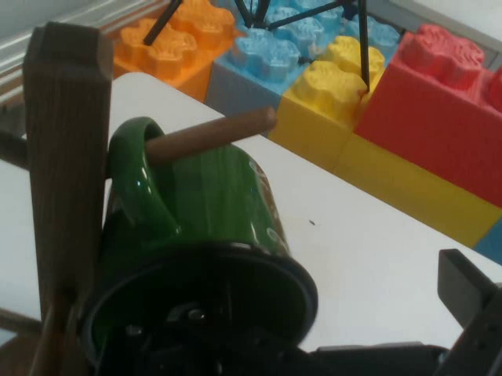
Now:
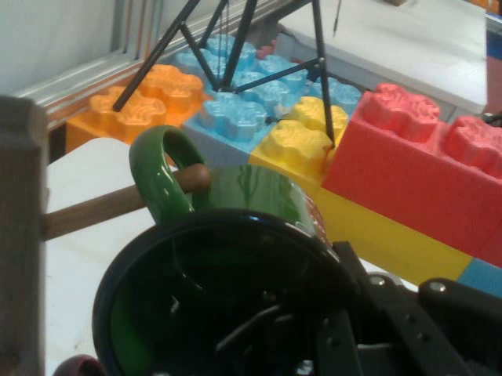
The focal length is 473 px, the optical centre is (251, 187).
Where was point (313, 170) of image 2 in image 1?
[345, 115]
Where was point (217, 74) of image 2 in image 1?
[250, 8]
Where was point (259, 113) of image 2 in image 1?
[292, 52]
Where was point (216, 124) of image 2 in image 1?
[247, 62]
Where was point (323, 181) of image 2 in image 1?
[355, 127]
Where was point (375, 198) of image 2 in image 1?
[408, 146]
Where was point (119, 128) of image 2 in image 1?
[150, 63]
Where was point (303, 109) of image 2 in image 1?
[338, 49]
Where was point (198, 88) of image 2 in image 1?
[230, 24]
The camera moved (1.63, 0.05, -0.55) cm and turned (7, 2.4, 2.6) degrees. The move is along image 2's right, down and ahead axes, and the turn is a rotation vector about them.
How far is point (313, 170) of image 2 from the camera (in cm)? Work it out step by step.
Match in image 1: (345, 115)
Lens distortion: small
Corrected for the turn = (345, 115) rotated by (-7, -2.4, -2.6) degrees = (322, 170)
Disparity in x = 322 - 313 = 9 px, too small to triangulate
Estimated depth ≈ 93.9 cm
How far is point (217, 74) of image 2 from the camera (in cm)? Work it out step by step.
Match in image 1: (250, 8)
Lens distortion: small
Corrected for the turn = (250, 8) rotated by (-7, -2.4, -2.6) degrees = (224, 72)
Disparity in x = 224 - 217 = 7 px, too small to triangulate
Estimated depth ≈ 108.5 cm
